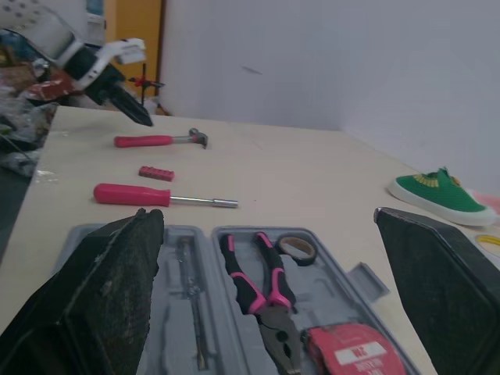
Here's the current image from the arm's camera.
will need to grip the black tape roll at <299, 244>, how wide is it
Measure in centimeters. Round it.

4 cm

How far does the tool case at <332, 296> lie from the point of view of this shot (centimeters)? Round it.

27 cm

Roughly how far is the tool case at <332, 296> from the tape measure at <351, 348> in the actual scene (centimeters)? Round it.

6 cm

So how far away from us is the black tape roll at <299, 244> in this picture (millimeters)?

332 mm

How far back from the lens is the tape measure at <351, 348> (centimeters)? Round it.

21 cm

